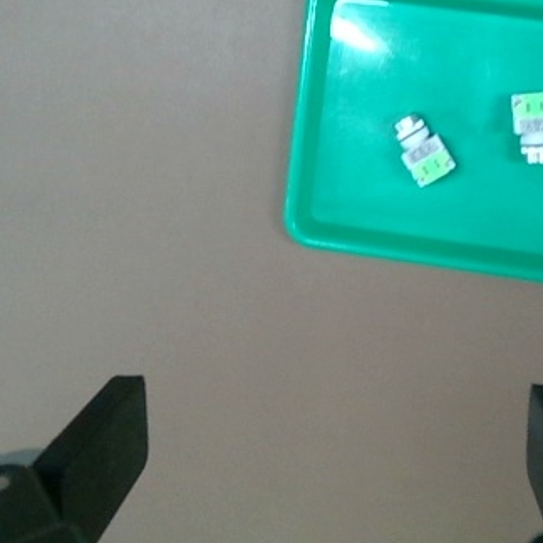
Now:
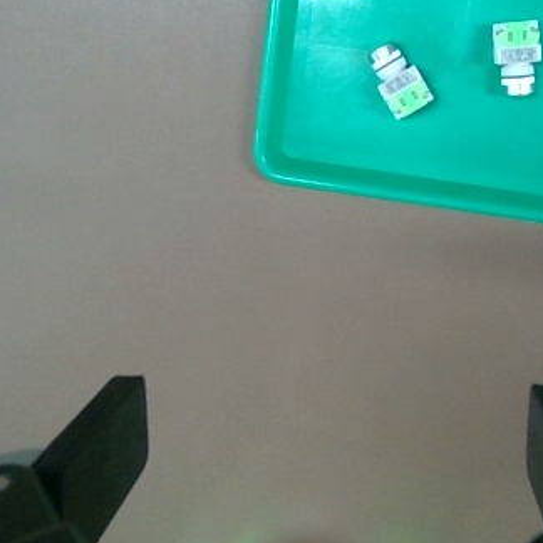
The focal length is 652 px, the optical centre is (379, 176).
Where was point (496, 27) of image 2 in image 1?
[515, 98]
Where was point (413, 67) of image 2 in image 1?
[435, 137]
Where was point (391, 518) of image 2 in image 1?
out of view
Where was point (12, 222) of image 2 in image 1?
[58, 282]
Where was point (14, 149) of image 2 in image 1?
[61, 214]
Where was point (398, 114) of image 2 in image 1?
[421, 182]
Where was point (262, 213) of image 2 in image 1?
[292, 275]
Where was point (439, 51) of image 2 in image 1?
[461, 120]
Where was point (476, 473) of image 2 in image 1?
[503, 533]
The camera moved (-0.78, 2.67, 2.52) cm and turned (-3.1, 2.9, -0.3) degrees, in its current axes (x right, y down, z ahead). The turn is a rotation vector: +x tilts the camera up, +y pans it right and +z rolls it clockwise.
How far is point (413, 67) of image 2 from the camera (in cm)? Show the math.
In image 1: (435, 137)
Lens distortion: small
Corrected for the turn = (435, 137) rotated by (3.1, -2.9, 0.3) degrees = (402, 102)
Parallax in y = 102 - 67 = 35 px
Pixels from centre = 102 - 176 = -74 px
Depth = (focal length * move down - pixels from centre * move ahead) / parallax = (652 * 2.67 - (-74) * 2.52) / 35 = (1740.84 - (-186.48)) / 35 = 1927.32 / 35 = 55.1 cm
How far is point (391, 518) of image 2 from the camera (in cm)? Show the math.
In image 1: out of view, so can't triangulate
Depth: about 67.0 cm
